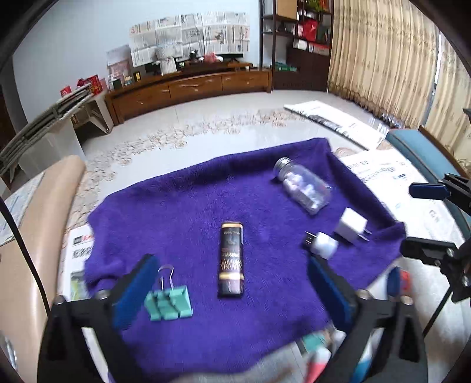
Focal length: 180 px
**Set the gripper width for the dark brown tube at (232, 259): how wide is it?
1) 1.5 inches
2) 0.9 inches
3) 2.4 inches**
2)

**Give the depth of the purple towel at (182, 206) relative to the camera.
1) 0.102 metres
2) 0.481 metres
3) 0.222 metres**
3)

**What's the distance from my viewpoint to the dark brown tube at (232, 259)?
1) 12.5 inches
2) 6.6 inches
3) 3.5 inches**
2)

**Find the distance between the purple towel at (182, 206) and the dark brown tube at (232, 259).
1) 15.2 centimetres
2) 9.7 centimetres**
2)

